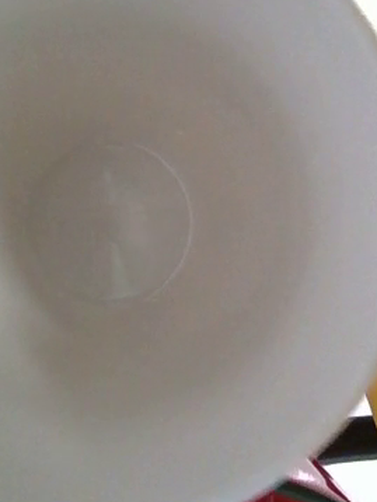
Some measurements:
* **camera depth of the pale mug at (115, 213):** 15.1 centimeters.
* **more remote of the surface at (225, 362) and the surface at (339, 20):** The surface at (225, 362).
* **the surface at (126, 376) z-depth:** 10.0 centimeters.
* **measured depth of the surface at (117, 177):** 14.9 centimeters.
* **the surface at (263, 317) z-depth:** 9.1 centimeters.
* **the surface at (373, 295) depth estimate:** 7.0 centimeters.
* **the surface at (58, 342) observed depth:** 11.1 centimeters.
